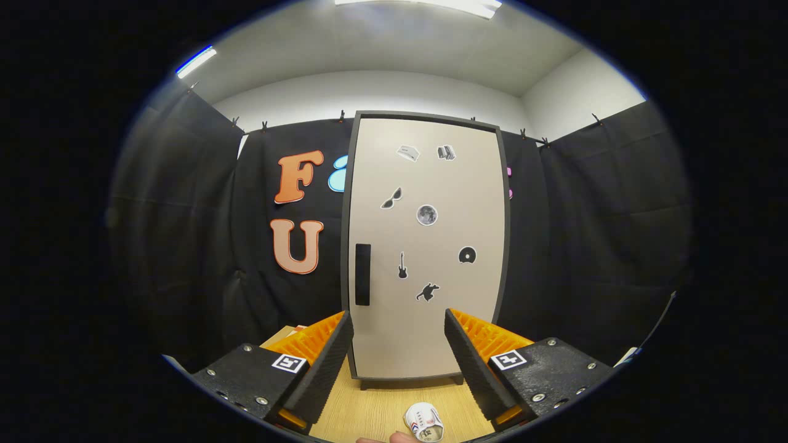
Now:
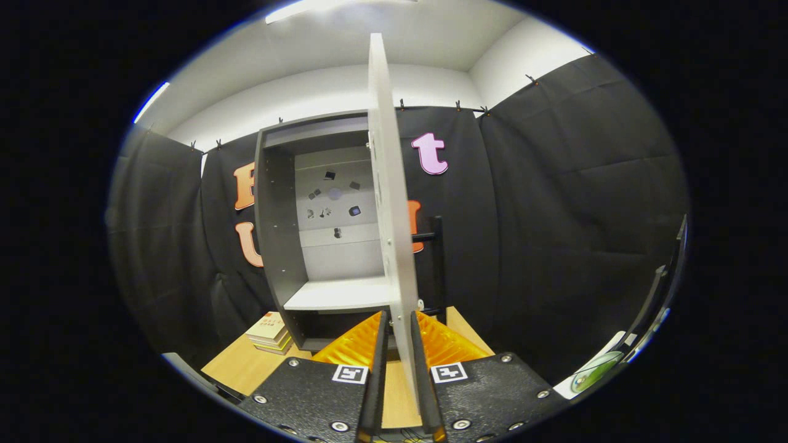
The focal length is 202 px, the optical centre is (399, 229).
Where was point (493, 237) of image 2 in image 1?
[540, 267]
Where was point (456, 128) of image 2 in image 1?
[521, 157]
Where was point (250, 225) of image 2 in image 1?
[290, 224]
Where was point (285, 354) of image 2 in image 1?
hidden
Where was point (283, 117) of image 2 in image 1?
[345, 112]
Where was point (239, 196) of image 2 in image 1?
[281, 188]
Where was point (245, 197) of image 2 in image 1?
[290, 191]
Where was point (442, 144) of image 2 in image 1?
[510, 171]
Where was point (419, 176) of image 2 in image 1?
hidden
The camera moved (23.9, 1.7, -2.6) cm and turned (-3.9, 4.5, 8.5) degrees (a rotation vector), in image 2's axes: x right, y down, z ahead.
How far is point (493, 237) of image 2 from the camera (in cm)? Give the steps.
Match in image 1: (540, 267)
Lens distortion: too large to triangulate
Estimated depth ~ 103.5 cm
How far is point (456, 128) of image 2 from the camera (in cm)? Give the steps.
Match in image 1: (521, 157)
Lens distortion: too large to triangulate
Estimated depth ~ 103.2 cm
